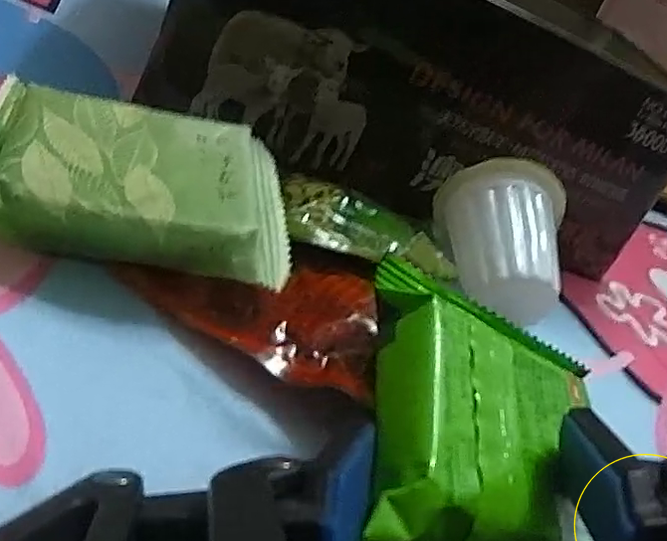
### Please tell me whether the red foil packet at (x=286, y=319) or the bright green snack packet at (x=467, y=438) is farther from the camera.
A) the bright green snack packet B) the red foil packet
B

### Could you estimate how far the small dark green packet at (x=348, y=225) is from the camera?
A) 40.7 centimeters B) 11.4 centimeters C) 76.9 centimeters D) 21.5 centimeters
D

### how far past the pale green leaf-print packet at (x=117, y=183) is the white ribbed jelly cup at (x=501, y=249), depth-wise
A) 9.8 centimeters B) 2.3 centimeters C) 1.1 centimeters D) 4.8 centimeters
D

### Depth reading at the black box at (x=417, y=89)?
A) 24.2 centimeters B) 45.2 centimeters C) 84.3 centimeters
A

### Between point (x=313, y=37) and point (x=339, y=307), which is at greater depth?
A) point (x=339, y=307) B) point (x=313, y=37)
B

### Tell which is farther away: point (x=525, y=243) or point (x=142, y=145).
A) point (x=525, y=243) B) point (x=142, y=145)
A

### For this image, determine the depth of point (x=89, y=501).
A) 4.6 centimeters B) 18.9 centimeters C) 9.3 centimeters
C

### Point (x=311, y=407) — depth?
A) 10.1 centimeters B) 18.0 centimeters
B

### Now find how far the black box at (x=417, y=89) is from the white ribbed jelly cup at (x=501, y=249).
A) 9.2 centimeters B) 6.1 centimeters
B

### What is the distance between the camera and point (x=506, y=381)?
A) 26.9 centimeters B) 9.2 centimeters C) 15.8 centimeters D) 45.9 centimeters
C

